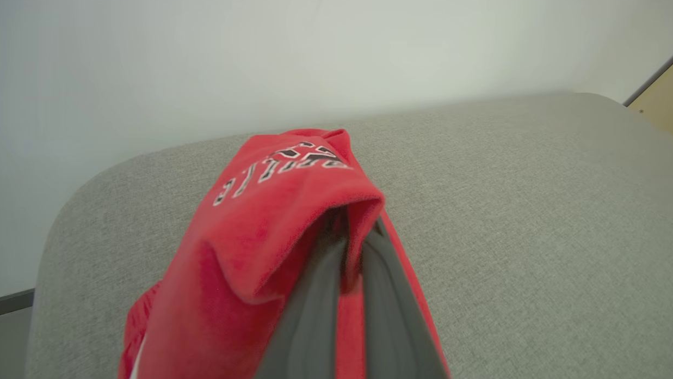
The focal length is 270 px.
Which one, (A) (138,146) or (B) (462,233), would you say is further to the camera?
(A) (138,146)

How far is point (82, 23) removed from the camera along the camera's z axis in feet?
0.611

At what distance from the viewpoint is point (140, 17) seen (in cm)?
19.6

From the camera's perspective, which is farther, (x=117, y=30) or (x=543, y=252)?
(x=543, y=252)

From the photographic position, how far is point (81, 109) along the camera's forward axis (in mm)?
243

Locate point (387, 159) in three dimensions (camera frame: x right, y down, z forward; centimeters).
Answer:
(5.5, -3.2, 28.7)

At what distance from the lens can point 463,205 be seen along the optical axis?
0.265 meters

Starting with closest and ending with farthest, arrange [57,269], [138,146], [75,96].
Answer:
[57,269] → [75,96] → [138,146]

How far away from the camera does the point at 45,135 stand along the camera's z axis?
0.831 ft

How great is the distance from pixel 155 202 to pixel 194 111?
0.356 ft

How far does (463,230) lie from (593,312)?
0.125 metres

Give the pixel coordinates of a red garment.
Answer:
(283, 209)

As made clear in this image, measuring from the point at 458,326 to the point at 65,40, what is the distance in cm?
36.6

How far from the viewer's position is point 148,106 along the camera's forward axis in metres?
0.263

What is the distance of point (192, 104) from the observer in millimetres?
276

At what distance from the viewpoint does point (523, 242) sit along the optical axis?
250 mm

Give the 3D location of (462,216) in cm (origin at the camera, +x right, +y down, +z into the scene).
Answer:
(12.1, 2.6, 25.6)

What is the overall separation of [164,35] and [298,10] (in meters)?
0.112
